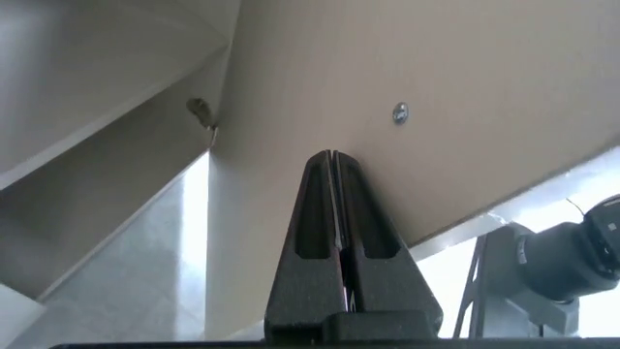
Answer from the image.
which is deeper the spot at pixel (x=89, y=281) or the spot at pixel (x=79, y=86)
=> The spot at pixel (x=89, y=281) lies farther out.
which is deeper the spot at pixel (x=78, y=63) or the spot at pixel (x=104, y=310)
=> The spot at pixel (x=104, y=310) lies farther out.
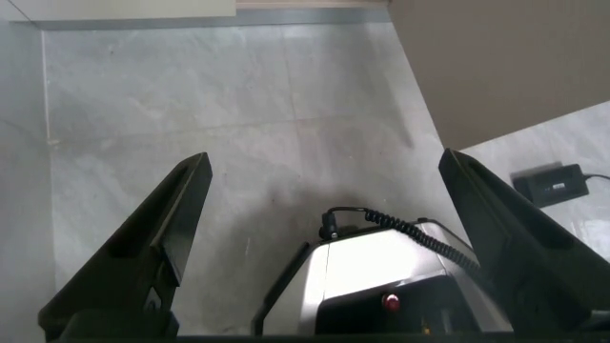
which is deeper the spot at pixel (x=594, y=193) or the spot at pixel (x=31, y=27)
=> The spot at pixel (x=594, y=193) lies farther out.
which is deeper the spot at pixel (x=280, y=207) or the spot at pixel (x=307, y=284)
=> The spot at pixel (x=280, y=207) lies farther out.
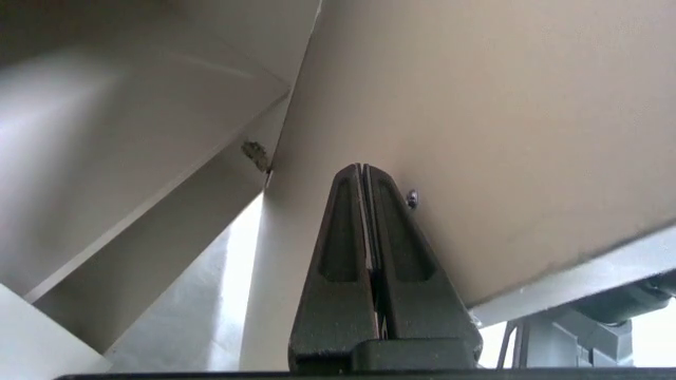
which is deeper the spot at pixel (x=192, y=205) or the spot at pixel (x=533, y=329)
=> The spot at pixel (x=192, y=205) lies farther out.
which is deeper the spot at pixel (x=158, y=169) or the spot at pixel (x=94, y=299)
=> The spot at pixel (x=94, y=299) lies farther out.
